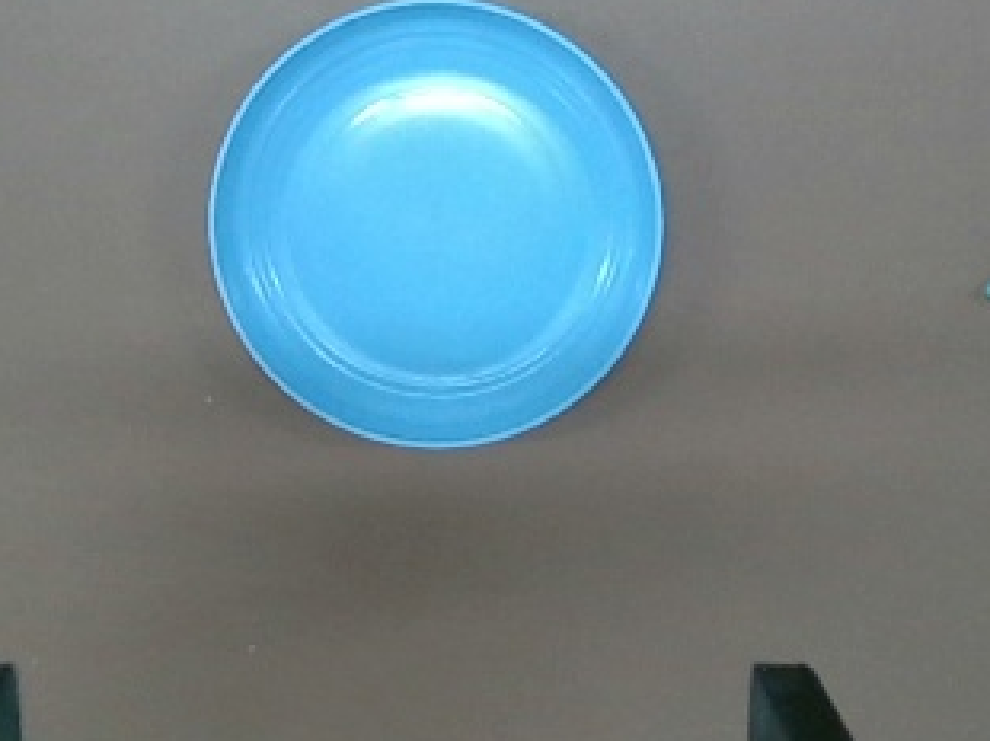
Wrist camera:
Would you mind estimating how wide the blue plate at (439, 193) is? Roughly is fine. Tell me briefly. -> Edge to edge, the blue plate at (439, 193) spans 197 millimeters.
